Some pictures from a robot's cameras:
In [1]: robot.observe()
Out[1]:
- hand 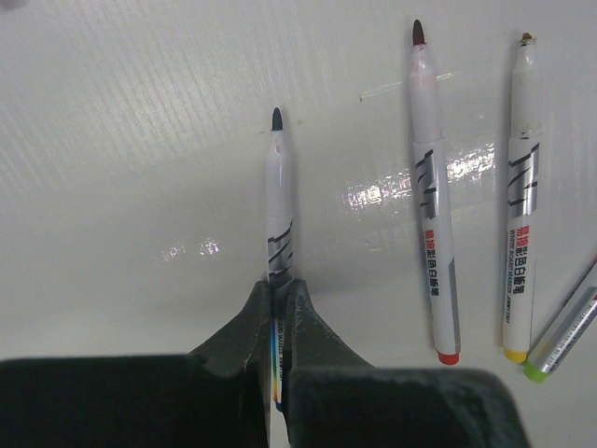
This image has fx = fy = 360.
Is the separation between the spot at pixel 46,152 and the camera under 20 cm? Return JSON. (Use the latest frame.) {"result": true}
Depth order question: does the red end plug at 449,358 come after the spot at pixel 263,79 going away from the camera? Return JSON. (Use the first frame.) {"result": true}
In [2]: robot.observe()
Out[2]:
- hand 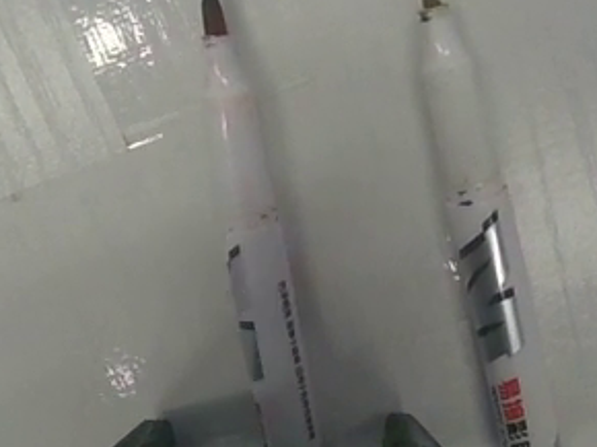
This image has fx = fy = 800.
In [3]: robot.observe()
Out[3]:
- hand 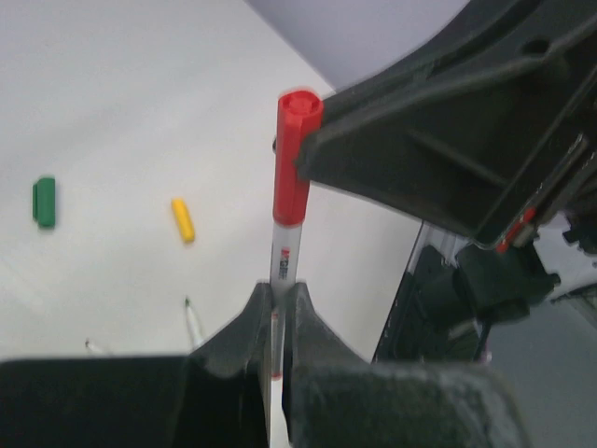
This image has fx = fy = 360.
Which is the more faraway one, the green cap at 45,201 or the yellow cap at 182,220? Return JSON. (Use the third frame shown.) {"result": "yellow cap"}
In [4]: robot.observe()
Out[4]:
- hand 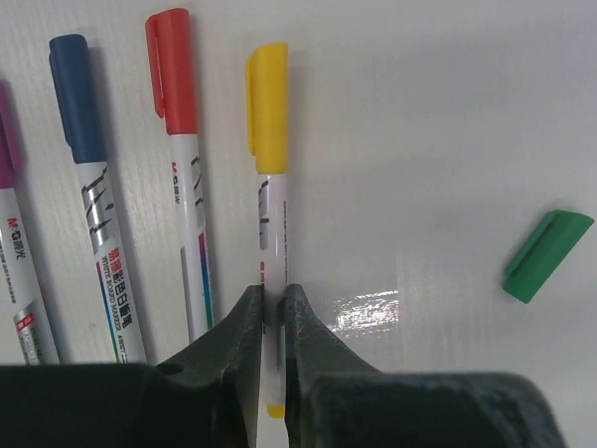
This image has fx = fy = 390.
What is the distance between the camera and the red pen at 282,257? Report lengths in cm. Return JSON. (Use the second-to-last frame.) {"result_cm": 13}
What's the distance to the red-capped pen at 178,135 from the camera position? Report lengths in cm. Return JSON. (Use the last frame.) {"result_cm": 13}
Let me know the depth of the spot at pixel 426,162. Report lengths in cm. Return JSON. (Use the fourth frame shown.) {"result_cm": 15}
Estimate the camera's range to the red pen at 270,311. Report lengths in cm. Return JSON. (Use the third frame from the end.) {"result_cm": 13}
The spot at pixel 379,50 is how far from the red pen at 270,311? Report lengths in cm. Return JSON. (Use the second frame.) {"result_cm": 4}
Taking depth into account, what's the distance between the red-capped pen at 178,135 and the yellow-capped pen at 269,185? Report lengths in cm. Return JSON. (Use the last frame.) {"result_cm": 4}
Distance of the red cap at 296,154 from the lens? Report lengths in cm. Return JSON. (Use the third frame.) {"result_cm": 11}
